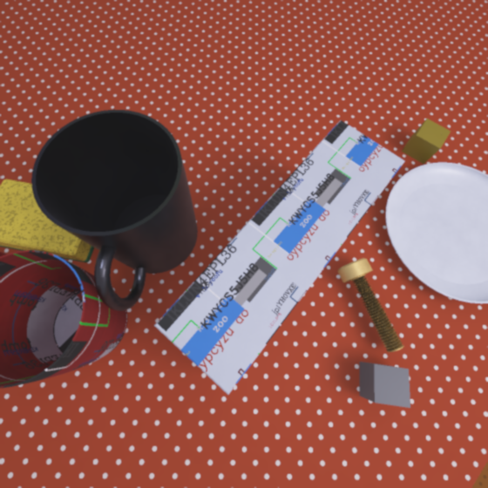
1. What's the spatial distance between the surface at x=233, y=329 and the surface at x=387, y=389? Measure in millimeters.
153
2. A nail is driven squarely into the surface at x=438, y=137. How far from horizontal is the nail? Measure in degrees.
90
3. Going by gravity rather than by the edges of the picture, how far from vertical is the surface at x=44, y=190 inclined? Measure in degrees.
1
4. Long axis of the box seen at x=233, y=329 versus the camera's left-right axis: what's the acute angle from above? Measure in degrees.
50
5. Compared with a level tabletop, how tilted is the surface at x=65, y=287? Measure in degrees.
82
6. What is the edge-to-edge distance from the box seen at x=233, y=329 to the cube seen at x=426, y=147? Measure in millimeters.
107
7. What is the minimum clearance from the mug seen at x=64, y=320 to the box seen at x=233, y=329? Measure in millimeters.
44
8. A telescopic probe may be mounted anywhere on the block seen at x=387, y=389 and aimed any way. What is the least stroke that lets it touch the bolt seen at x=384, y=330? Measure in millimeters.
12
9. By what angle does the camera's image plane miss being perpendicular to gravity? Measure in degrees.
19
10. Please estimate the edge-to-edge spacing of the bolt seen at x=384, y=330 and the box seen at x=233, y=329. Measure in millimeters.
20
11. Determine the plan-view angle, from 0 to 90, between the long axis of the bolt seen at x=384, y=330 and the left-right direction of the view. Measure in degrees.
69
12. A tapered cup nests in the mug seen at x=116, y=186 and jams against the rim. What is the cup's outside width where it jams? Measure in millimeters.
92
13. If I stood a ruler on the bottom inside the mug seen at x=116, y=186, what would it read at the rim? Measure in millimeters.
115
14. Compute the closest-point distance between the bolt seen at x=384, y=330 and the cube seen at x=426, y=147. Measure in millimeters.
160
